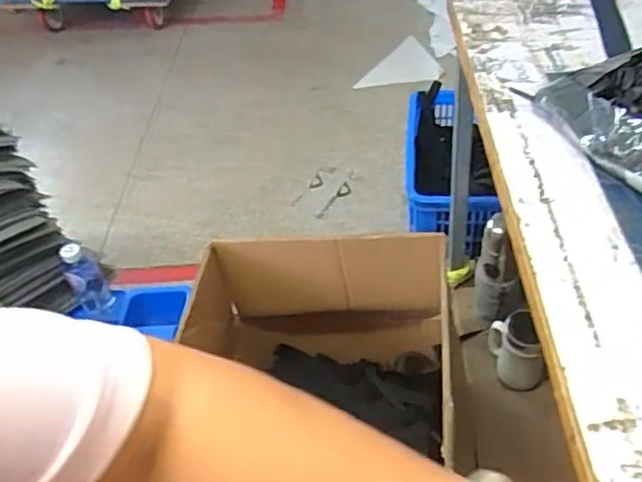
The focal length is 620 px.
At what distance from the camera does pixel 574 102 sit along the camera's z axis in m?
0.603

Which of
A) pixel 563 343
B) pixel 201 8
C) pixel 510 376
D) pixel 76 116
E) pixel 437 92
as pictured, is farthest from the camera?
pixel 201 8

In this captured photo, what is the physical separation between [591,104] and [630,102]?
1.52 inches

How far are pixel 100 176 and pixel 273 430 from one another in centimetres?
171.1

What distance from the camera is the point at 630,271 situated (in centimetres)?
48.3

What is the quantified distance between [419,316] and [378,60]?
1351 mm

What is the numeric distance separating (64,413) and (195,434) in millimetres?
63

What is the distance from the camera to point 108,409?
26.6 cm

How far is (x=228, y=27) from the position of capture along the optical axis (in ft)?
7.768

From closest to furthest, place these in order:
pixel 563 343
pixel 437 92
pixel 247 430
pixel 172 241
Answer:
pixel 247 430 < pixel 563 343 < pixel 437 92 < pixel 172 241

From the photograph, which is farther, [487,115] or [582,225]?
[487,115]

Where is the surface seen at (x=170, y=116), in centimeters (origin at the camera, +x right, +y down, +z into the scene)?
(-44.6, -38.4, 197.7)

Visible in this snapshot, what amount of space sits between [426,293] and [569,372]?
50.6 cm

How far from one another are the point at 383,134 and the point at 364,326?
3.031 ft

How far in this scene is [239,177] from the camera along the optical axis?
5.820 ft

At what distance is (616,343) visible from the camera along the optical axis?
44.0 cm

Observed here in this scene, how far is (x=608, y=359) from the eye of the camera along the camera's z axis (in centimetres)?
43.1

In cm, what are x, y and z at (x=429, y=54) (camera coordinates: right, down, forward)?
(39.0, -66.8, 214.4)

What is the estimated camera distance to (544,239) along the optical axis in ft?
1.708

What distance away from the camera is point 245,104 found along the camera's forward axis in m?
1.979

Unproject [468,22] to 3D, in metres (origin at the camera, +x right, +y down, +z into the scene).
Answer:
(0.201, -0.299, 0.810)

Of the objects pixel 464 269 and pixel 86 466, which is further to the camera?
pixel 464 269

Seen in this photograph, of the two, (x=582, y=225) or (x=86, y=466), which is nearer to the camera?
(x=86, y=466)
